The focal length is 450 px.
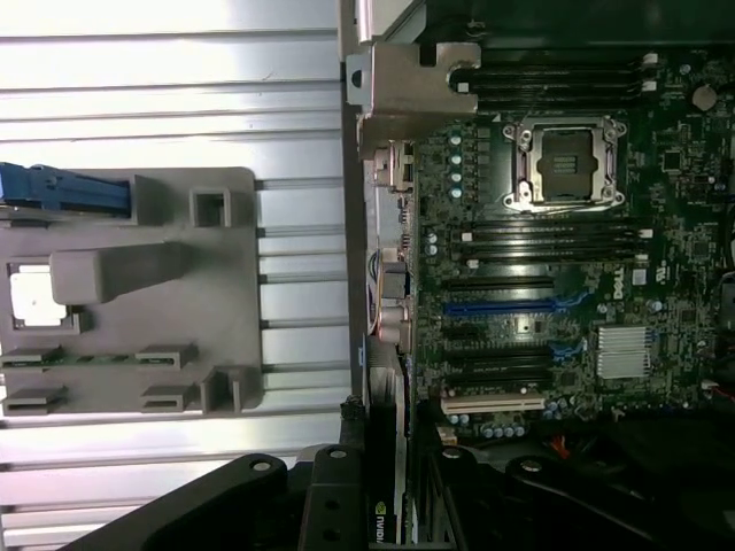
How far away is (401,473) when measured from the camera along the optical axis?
0.131m

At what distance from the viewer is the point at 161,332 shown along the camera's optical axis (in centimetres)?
38.6

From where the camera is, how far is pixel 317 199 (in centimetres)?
38.3

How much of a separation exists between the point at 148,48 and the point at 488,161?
0.290 metres

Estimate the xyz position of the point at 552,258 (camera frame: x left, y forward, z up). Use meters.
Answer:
(-0.155, 0.375, 0.018)

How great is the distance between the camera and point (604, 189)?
0.365m

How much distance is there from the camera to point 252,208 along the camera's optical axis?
14.86 inches

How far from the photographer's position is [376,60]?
0.109 m

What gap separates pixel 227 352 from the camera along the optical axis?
39.1 centimetres

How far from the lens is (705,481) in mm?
293

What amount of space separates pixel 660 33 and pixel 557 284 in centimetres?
20.4

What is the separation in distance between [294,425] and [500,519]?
0.350m

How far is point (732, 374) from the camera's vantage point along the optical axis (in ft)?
1.289

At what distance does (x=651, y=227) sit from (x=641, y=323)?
0.267 feet

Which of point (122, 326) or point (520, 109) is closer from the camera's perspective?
point (520, 109)

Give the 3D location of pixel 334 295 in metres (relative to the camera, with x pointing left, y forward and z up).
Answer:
(0.028, 0.393, -0.013)

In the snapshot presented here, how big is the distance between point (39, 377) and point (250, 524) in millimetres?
388

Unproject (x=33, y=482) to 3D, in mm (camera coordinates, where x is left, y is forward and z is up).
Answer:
(301, 404, -183)

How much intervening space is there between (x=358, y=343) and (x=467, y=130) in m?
0.196

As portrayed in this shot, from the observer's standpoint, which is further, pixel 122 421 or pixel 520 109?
pixel 122 421
